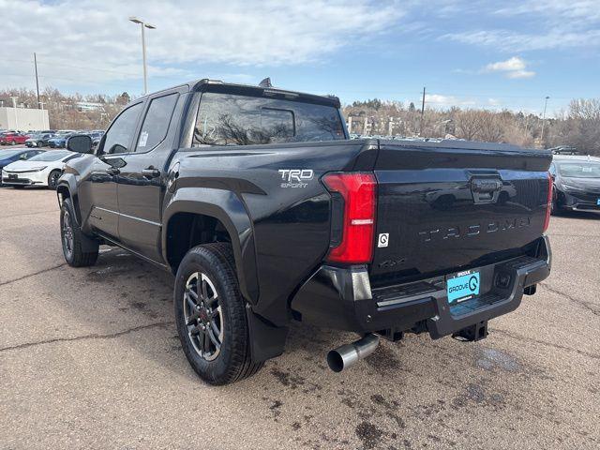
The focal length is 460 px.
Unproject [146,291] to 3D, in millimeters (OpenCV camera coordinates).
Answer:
(-1655, 714, 4980)

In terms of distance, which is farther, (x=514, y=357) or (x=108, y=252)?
(x=108, y=252)

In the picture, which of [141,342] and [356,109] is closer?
[141,342]

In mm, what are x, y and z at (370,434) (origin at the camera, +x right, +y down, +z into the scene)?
(393, 1163, 2559)

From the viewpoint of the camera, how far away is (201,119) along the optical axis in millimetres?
3594

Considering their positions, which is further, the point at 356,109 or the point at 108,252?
the point at 356,109

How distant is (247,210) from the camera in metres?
2.58

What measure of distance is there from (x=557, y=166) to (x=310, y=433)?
12012 mm

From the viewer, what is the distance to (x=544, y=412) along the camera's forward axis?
2.82 metres

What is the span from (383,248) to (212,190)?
123 centimetres

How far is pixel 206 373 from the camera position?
117 inches

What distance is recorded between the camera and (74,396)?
113 inches

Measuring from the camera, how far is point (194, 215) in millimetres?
3357

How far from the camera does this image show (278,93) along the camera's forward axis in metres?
4.00

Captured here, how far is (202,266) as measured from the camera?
2963mm

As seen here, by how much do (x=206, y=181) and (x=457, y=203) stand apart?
5.03 feet

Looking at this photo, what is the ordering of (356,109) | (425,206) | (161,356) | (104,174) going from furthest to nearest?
(356,109)
(104,174)
(161,356)
(425,206)

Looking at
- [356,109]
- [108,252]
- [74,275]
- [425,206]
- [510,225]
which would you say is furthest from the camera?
[356,109]

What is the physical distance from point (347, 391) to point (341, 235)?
4.45ft

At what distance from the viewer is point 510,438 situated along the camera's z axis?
8.38 feet

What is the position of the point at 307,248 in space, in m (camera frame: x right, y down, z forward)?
(0.03, 0.12, 2.27)

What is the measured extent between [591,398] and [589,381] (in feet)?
0.90

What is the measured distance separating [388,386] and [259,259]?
1.33 metres
